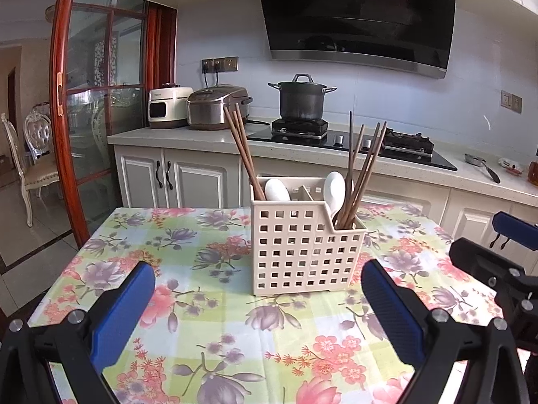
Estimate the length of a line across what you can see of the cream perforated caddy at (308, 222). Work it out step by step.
Physical size ≈ 16.0 cm
Edge pixels: (308, 177), (308, 291)
Size in pixels = 291 − 177 = 114 px
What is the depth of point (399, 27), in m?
0.807
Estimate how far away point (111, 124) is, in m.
1.319
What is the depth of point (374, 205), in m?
0.626
